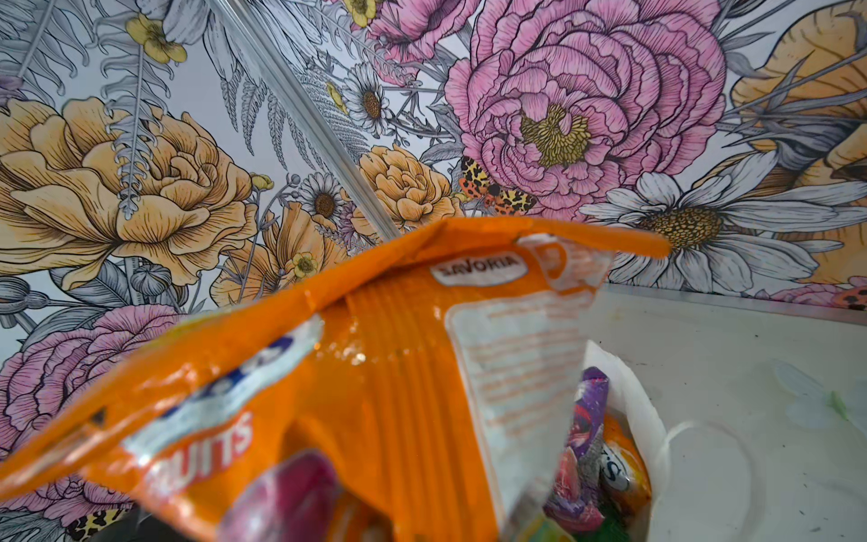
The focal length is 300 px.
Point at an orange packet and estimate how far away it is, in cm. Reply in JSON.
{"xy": [621, 465], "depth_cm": 30.0}
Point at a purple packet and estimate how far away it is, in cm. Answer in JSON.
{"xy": [573, 501], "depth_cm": 26.8}
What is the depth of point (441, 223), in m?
0.08
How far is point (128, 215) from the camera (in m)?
0.48
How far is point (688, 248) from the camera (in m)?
0.47
